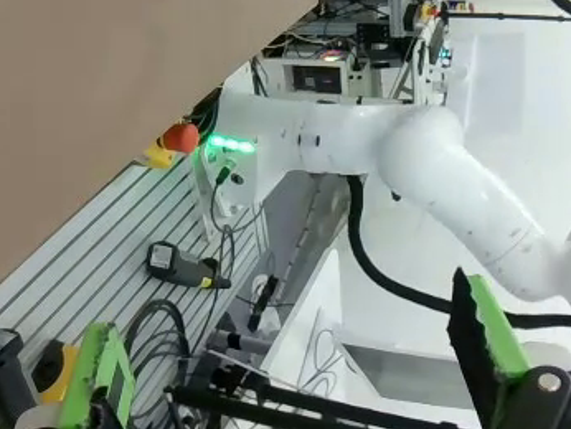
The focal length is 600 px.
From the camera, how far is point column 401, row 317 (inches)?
Approx. 146.4 inches.
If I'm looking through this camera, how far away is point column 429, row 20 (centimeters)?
Approx. 269.4 centimeters.
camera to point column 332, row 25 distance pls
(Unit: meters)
Approx. 2.766 meters.
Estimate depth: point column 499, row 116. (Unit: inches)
Approx. 97.6 inches.
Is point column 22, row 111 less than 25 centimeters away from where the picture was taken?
No.
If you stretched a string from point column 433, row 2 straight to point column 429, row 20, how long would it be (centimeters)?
Approx. 12.1 centimeters.
